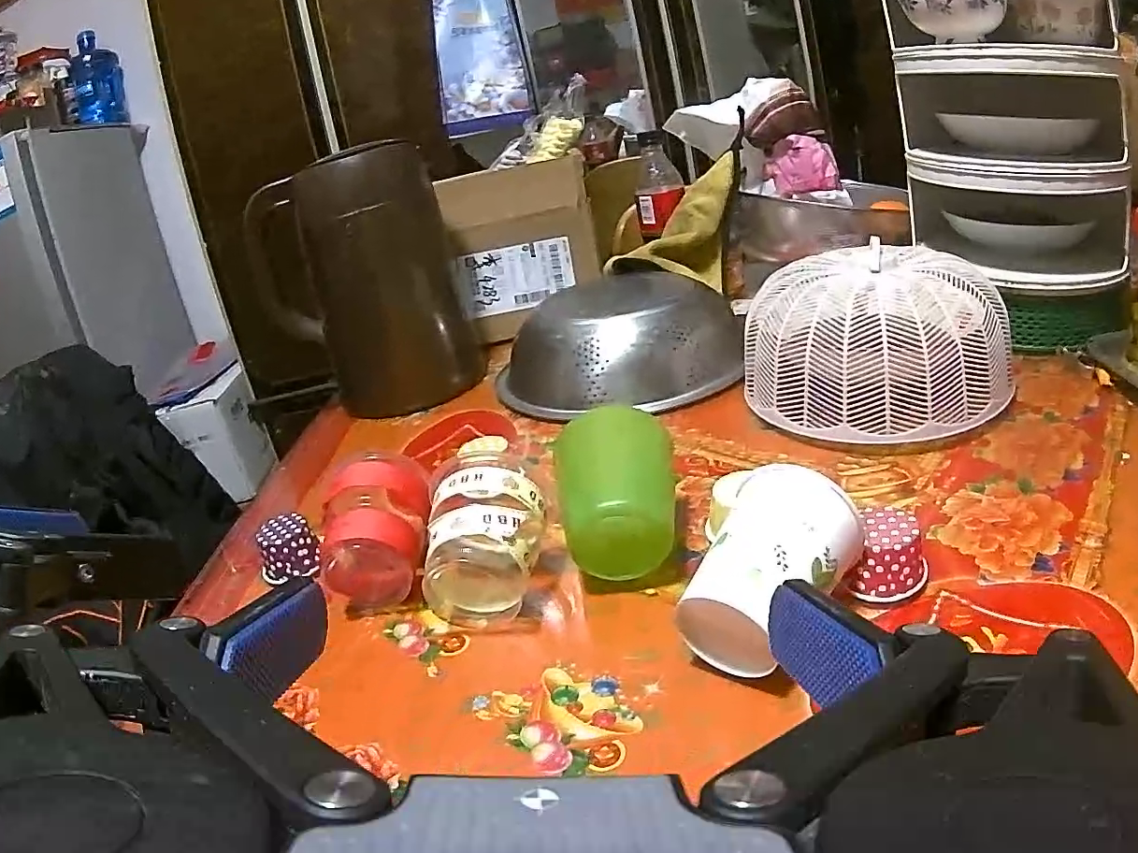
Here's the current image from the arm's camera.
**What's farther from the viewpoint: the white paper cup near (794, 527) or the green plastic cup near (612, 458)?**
Probably the green plastic cup.

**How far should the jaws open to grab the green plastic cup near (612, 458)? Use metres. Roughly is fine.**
Best guess: 0.06 metres.

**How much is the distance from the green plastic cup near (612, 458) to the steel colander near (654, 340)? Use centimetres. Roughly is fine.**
I get 23 centimetres.

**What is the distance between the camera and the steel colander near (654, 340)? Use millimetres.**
About 588 millimetres from the camera.

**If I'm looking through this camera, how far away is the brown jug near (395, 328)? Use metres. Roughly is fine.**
Approximately 0.66 metres.

